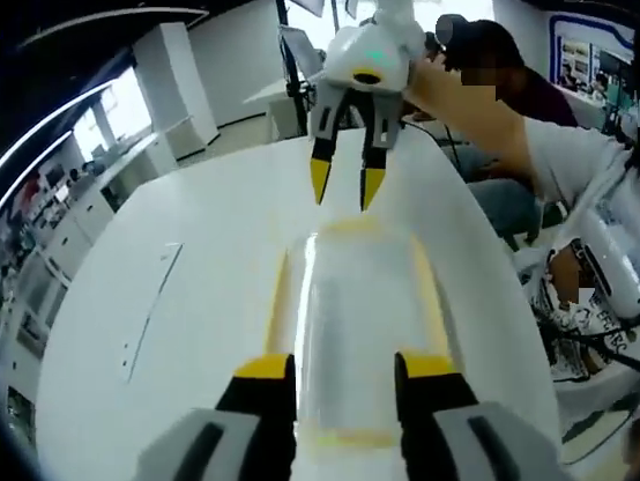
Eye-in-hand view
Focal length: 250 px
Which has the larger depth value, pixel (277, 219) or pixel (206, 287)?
Probably pixel (277, 219).
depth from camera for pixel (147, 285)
Close to 39.7 cm.
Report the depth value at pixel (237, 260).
Approximately 37.3 cm.
